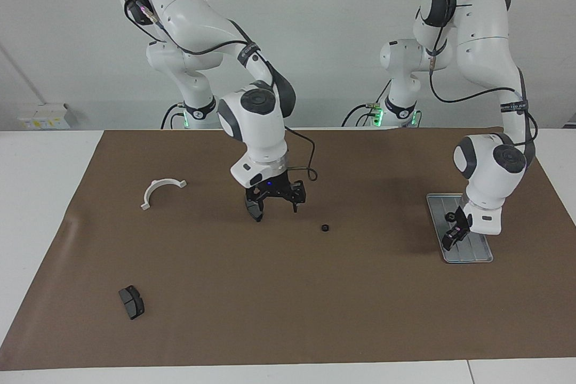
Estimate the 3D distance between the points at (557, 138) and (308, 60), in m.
1.157
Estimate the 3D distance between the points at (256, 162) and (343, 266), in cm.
41.2
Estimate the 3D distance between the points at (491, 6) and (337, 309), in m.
0.796
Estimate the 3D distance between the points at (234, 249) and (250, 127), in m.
0.443
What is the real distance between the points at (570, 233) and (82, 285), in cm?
142.2
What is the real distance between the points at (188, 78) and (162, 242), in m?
0.597
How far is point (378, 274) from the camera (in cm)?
91.4
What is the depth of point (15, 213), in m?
1.001
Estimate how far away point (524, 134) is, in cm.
77.2
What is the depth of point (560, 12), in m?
1.559
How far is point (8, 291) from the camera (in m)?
0.862
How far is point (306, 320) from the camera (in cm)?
83.7
